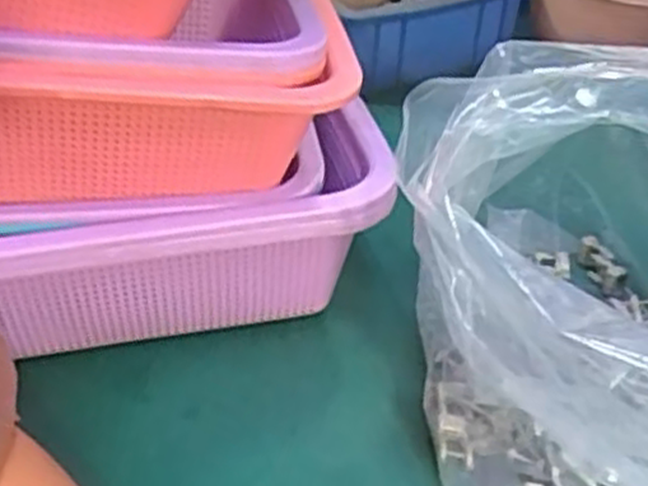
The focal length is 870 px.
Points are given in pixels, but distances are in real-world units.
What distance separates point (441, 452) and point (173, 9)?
0.216 meters

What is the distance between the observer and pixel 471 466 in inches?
14.99

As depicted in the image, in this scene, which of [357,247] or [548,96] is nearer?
[548,96]

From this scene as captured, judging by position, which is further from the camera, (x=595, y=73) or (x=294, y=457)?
(x=294, y=457)

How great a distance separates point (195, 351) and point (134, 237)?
92mm

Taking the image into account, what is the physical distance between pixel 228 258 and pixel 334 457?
0.327 ft

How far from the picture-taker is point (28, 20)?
321 mm

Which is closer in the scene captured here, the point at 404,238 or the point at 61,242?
the point at 61,242

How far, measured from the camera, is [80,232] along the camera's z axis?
360 millimetres

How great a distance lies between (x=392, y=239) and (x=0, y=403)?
0.281m

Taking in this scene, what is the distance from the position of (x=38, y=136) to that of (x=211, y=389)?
143 mm

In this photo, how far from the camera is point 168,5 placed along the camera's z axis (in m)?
0.331

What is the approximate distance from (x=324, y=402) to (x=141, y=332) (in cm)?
9.6

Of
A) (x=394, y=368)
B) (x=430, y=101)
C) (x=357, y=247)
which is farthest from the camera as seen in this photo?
(x=357, y=247)

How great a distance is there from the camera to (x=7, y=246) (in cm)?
35.5

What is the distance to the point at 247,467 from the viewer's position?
375 mm

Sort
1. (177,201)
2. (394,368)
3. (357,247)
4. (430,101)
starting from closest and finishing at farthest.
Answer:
(430,101) < (177,201) < (394,368) < (357,247)

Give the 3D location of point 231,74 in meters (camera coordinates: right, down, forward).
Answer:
(-0.036, -0.065, 0.334)

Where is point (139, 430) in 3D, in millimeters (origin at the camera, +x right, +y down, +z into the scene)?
(-82, 84, 387)

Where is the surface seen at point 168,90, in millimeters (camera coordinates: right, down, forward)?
(-59, -58, 330)

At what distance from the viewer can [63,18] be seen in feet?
1.058

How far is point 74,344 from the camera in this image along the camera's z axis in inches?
16.55

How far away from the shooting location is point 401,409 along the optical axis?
0.410 m
